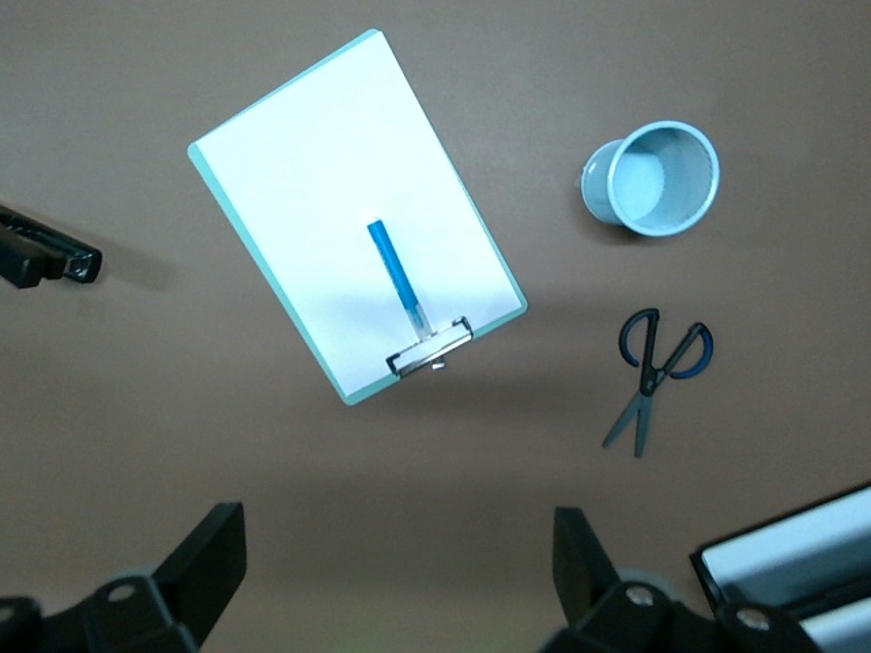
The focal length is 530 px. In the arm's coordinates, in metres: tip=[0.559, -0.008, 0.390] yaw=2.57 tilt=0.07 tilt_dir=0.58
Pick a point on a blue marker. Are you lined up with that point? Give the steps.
Blue marker: pixel (415, 313)
Going straight down, the gripper lands at: (435, 318)
Gap right in the image ≈ -0.020 m
Gap up in the image ≈ 0.006 m
Image right, in the arm's axes = (cos(yaw), sin(yaw)) = (cos(2.57), sin(2.57)) = (-0.841, 0.541)
Image up, in the arm's axes = (-sin(yaw), cos(yaw)) = (-0.541, -0.841)
Move = gap right * image right + gap up * image up = -0.020 * (-0.841, 0.541) + 0.006 * (-0.541, -0.841) = (0.014, -0.016) m
Goal = tip + move = (0.559, -0.008) + (0.014, -0.016) = (0.573, -0.024) m
Length of the move = sqrt(0.014^2 + (-0.016)^2) = 0.021 m
Lined up (within 0.02 m)? 0.021 >= 0.02, so no
